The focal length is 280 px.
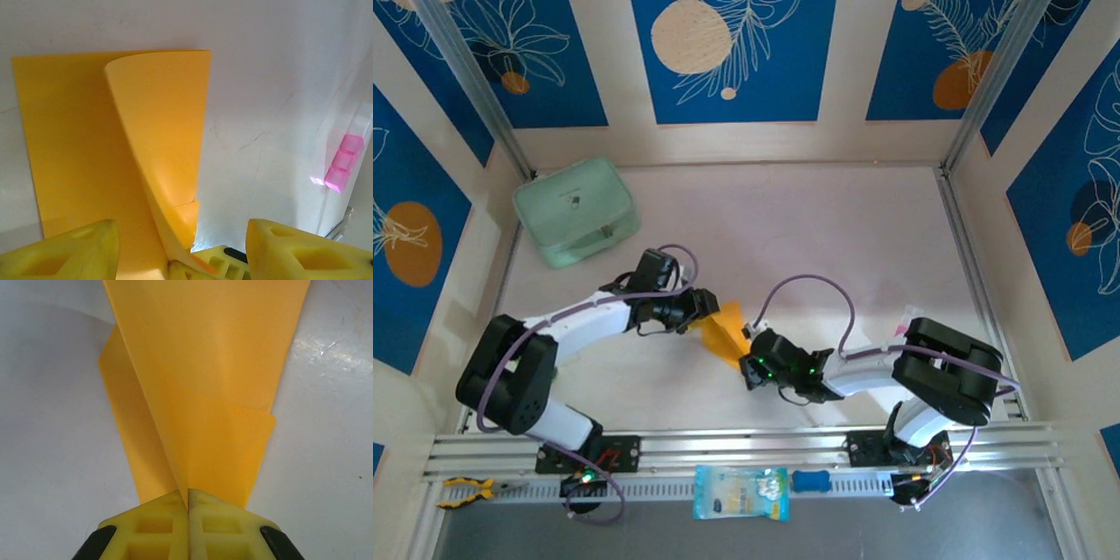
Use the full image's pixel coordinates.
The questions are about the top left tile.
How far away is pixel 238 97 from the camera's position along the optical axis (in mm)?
199

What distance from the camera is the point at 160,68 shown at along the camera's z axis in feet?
0.461

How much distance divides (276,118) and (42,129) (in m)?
0.199

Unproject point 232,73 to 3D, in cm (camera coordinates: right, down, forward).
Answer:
(3.1, -4.4, 18.5)

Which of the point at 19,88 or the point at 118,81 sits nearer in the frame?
the point at 19,88

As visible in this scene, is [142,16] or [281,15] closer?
[142,16]

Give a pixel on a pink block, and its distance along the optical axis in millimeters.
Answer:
(343, 162), 414 millimeters

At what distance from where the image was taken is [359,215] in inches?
26.29

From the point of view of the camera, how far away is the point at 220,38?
0.166 meters

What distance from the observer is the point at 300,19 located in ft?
0.741

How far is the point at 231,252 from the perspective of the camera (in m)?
0.201

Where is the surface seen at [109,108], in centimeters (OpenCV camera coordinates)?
(-3.6, -1.4, 12.8)

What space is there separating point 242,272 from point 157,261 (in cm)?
5.8

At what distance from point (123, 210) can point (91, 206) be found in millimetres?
21

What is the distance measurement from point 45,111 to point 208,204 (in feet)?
0.469

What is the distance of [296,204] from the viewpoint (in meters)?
0.366

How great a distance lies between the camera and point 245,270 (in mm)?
191

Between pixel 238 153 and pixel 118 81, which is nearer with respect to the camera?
pixel 118 81
